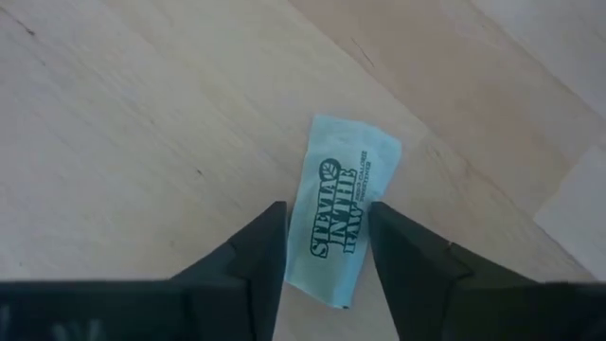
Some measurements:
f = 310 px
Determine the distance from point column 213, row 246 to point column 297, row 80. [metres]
0.054

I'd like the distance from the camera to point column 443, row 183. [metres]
0.092

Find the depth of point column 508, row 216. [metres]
0.092

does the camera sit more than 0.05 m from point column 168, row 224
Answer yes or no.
Yes

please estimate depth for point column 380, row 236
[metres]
0.092

